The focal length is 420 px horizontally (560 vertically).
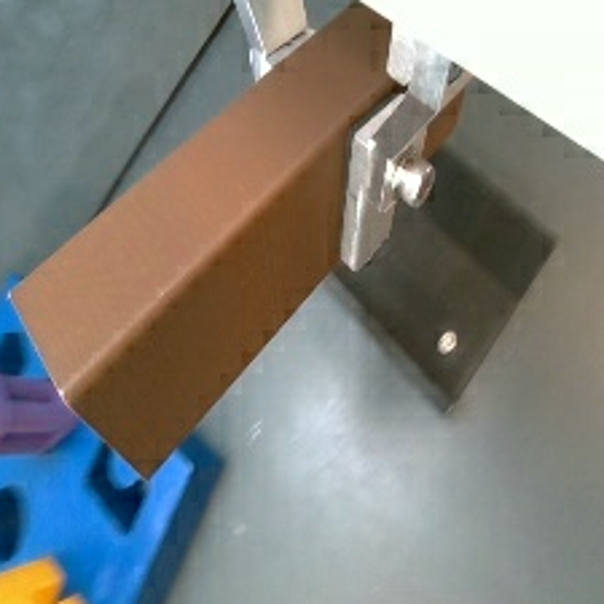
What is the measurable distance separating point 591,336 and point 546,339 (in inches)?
1.04

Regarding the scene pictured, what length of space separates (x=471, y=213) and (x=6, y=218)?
401 mm

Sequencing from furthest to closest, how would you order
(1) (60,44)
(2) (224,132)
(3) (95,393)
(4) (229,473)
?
(1) (60,44)
(4) (229,473)
(2) (224,132)
(3) (95,393)

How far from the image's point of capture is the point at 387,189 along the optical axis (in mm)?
123

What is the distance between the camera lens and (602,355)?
0.878 feet

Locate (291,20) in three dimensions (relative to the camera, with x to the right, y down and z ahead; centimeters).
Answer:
(-0.4, -7.4, 14.5)

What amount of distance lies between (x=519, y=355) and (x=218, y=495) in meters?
0.234

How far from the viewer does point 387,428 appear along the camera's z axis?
0.301 metres

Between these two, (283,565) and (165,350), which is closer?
(165,350)

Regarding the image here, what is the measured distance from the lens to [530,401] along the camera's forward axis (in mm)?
276

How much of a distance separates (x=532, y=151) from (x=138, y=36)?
34.1 cm

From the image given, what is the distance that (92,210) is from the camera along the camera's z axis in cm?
40.5

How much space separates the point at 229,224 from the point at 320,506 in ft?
0.796

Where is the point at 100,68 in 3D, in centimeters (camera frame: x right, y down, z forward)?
(-18.3, -16.0, 37.5)

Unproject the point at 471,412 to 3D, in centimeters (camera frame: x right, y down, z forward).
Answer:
(11.5, 5.6, 28.6)

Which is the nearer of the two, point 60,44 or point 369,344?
point 369,344

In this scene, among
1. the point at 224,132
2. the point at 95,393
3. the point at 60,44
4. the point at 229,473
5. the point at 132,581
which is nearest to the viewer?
the point at 95,393

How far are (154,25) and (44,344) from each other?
359mm

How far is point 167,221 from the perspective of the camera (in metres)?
0.103

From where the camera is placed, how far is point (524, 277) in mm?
272

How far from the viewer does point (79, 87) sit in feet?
1.225

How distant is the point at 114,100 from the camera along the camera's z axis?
385 mm

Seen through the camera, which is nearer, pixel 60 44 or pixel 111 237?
pixel 111 237
